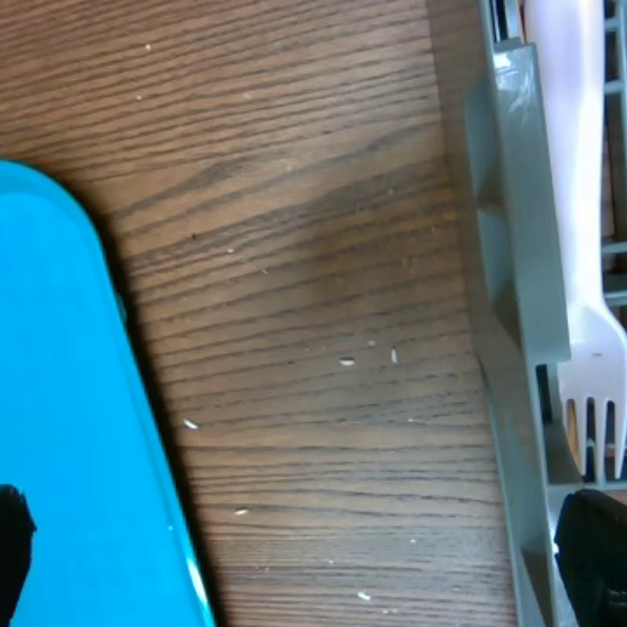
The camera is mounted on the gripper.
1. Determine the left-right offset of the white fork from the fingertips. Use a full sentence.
The lateral shift required before the jaws line up with the white fork is 0.081 meters right.
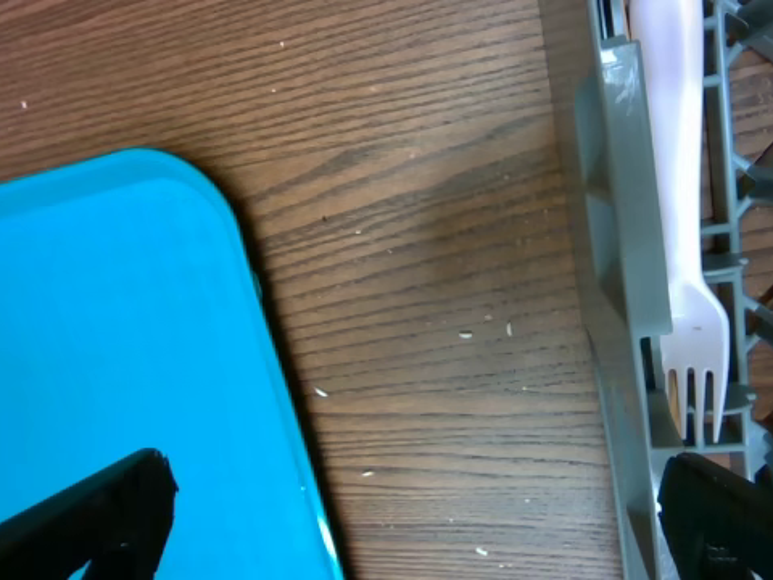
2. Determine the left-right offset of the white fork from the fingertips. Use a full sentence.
The lateral shift required before the jaws line up with the white fork is 0.099 meters right.
